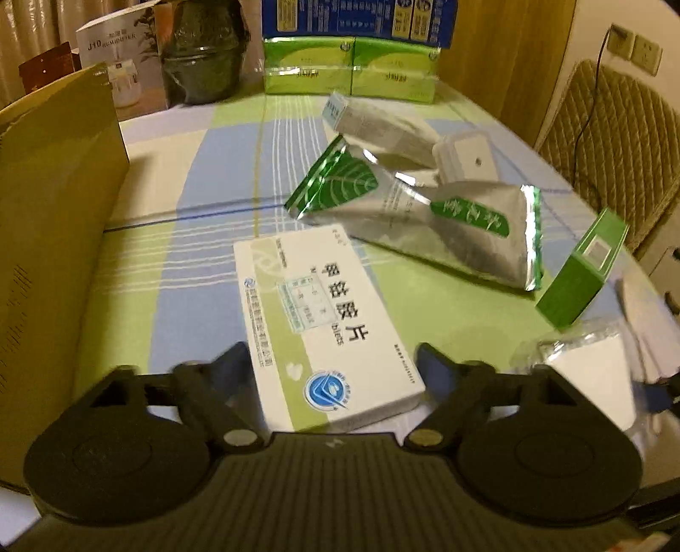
Operator: Estimate how far from the lens pixel x=162, y=162 is. Answer in millimeters.
Robot: 296 millimeters.
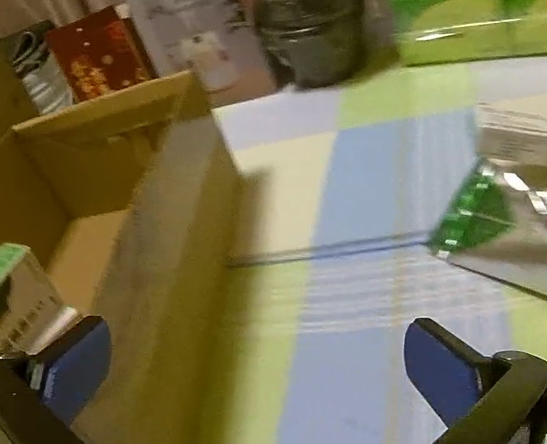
Operator: Estimate how far from the lens pixel x=213, y=56 is. Answer in millimeters.
Robot: 644 millimeters.
